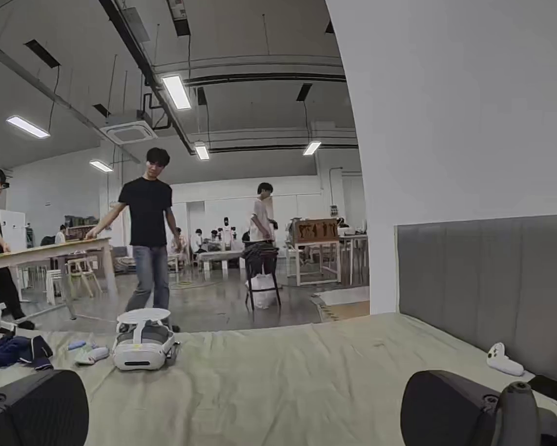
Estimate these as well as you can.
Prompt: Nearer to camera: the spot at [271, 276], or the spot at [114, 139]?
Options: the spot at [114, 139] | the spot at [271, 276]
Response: the spot at [271, 276]

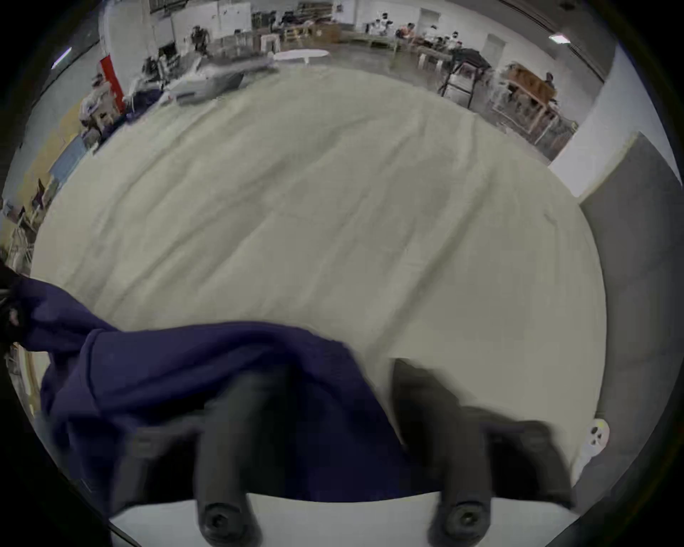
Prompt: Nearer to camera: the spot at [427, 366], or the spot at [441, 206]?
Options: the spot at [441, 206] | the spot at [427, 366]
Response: the spot at [427, 366]

